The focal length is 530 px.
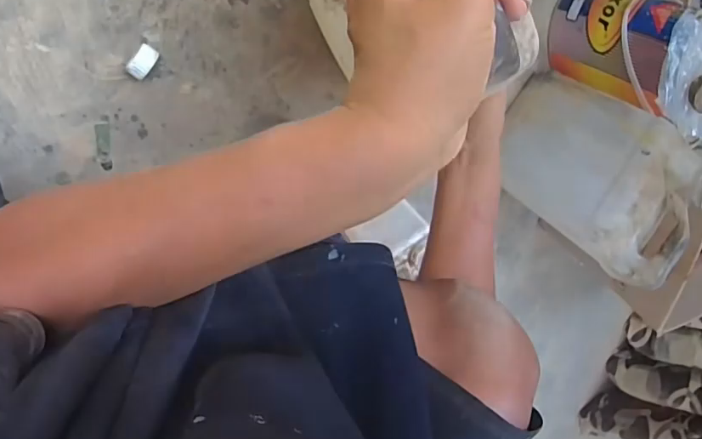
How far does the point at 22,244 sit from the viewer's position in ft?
0.64

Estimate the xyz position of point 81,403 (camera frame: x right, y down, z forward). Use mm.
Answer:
(-93, 71, 167)

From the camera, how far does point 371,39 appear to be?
0.671 feet

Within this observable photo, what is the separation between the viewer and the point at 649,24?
0.56m

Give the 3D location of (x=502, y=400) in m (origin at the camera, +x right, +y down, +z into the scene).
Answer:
(0.086, 0.093, 0.258)

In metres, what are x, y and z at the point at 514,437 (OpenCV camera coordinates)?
(0.096, 0.115, 0.258)

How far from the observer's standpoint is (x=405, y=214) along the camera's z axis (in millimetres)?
658

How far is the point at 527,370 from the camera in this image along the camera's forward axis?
28.1cm

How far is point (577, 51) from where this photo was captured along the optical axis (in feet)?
2.21

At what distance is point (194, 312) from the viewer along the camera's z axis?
23.0 centimetres

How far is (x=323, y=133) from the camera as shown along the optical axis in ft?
0.65

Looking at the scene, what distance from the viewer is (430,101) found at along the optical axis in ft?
0.64
